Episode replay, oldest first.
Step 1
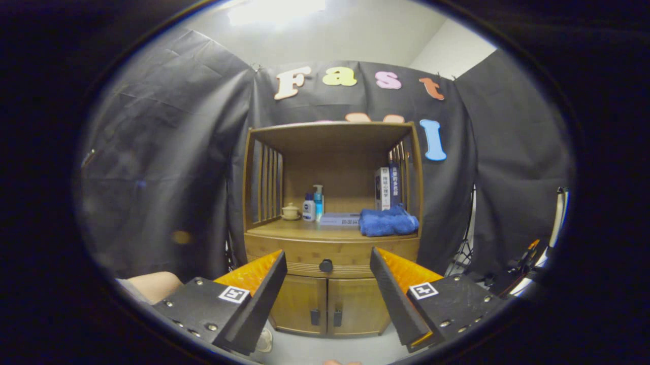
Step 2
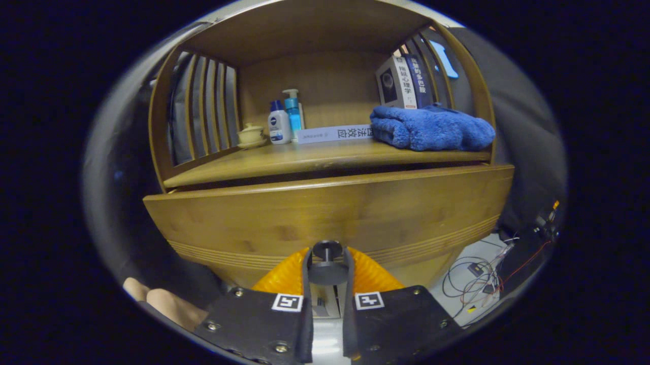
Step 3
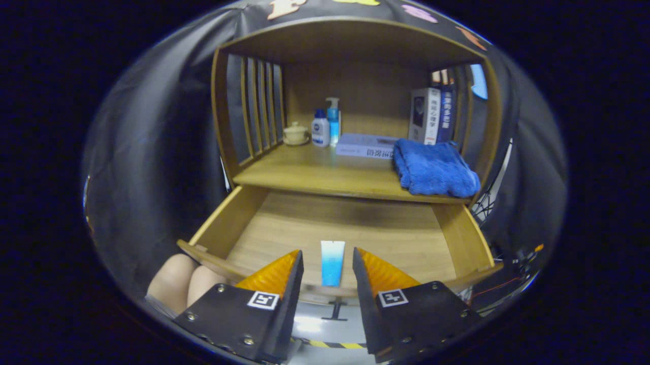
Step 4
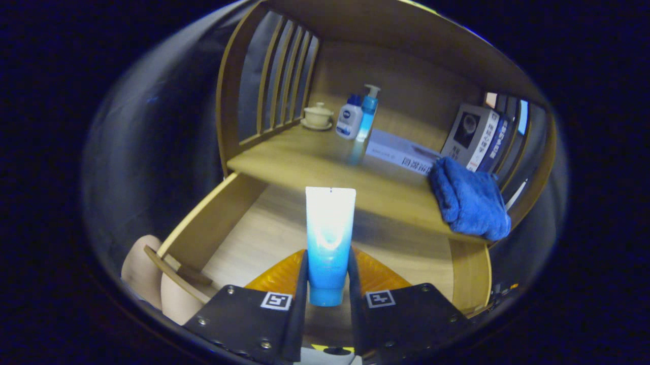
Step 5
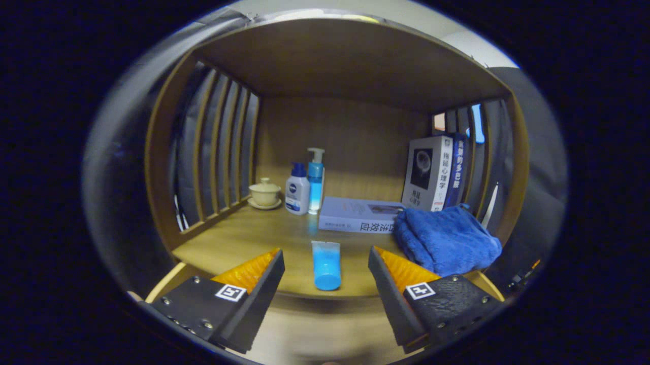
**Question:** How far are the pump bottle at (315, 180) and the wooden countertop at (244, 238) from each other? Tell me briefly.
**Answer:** Somewhere around 22.8 cm.

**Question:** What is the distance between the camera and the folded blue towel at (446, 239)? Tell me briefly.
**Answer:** About 18.4 cm from the camera.

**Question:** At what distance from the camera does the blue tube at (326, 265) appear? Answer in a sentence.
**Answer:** It's about 17.3 cm away.

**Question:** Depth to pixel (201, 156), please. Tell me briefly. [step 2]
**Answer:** Close to 28.4 cm.

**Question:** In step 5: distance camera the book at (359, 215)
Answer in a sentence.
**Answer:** I'd estimate 35.1 cm.

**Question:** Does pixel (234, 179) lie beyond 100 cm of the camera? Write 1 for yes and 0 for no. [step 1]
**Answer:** 0

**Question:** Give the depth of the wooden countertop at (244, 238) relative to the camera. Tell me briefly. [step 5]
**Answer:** Estimated at 25.8 cm.

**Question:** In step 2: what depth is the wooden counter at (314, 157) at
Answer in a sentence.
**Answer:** It's roughly 18.1 cm from the lens.

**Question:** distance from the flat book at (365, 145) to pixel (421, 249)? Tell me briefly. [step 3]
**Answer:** Around 33.6 cm, point to point.

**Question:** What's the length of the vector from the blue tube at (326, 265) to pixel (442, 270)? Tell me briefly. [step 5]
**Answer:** Approximately 14.8 cm.

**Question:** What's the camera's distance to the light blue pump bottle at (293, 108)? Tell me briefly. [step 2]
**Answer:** 39.1 cm.

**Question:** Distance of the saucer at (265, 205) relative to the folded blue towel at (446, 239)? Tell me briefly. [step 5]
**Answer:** About 40.1 cm.

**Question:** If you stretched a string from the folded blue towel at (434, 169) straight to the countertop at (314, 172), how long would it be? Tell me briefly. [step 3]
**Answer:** Just about 24.5 cm.

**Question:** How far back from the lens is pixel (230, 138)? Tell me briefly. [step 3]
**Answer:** Roughly 31.1 cm from the viewpoint.

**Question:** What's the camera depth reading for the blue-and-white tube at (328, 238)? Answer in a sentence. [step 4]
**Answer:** It's 11.8 cm away.

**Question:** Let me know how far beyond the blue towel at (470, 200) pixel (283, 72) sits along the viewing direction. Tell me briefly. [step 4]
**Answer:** About 5.9 cm.

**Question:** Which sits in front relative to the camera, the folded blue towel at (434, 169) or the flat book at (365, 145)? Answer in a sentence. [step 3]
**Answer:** That's the folded blue towel.

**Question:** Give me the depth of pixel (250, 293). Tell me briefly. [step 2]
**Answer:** 6.1 cm, roughly.

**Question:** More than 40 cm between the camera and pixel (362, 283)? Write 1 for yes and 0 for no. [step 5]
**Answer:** 0

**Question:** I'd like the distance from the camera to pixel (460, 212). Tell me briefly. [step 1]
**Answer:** 86.4 cm, roughly.

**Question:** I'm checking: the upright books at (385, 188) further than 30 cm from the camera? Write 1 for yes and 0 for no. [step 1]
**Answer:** 1

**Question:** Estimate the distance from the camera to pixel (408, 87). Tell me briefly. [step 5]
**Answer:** 27.3 cm, roughly.

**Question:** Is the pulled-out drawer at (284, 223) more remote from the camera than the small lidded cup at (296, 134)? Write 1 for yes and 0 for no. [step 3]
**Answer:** 0

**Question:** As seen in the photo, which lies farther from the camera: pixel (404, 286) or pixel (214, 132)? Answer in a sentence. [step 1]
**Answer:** Pixel (214, 132) is deeper.

